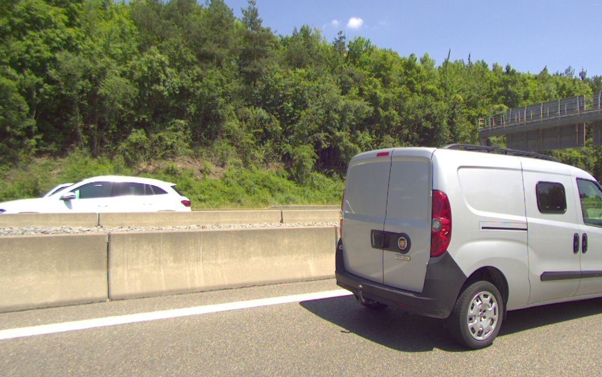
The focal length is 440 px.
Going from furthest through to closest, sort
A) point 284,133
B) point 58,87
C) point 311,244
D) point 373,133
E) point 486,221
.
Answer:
1. point 373,133
2. point 284,133
3. point 58,87
4. point 311,244
5. point 486,221

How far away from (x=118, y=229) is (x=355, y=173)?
4.49m

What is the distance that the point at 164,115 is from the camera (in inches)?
1433

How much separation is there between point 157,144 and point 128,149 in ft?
8.27

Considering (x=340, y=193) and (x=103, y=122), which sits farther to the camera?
(x=103, y=122)

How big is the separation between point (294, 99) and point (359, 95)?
8681 millimetres

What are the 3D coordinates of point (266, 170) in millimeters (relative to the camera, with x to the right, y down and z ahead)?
(-2744, -1394, 36417)

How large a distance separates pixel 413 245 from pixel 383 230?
0.91 feet

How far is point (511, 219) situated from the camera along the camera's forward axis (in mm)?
4374

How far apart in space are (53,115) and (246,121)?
1466 cm

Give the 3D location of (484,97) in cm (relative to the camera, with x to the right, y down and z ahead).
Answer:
(2337, -1106, 5565)

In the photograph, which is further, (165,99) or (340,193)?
(165,99)

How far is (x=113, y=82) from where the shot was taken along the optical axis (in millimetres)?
32510

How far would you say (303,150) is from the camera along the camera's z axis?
123ft

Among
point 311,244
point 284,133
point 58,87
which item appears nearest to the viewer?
point 311,244

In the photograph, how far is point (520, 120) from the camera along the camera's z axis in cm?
3805

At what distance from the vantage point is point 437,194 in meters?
3.91

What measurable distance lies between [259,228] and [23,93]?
32.7m

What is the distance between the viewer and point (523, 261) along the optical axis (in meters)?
4.45

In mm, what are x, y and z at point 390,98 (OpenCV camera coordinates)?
(9220, -8841, 45147)

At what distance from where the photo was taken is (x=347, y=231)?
417 centimetres

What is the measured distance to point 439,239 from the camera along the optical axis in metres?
3.91
